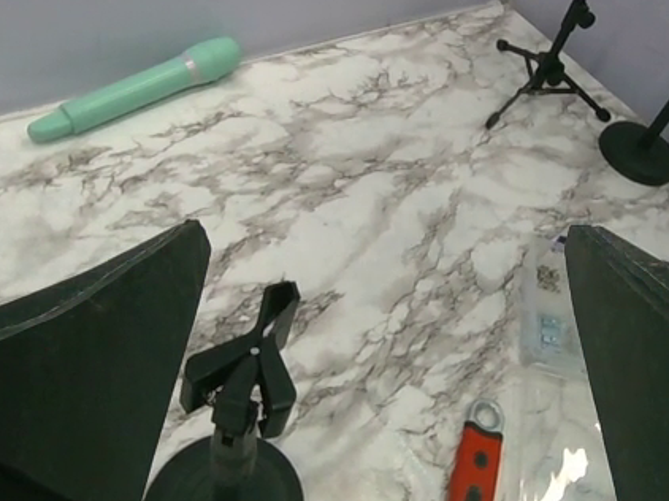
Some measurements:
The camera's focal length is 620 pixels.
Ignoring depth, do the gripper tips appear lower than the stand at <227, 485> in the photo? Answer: No.
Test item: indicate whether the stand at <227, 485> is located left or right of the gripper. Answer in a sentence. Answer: To center on the stand at <227, 485>, the arm must translate left.
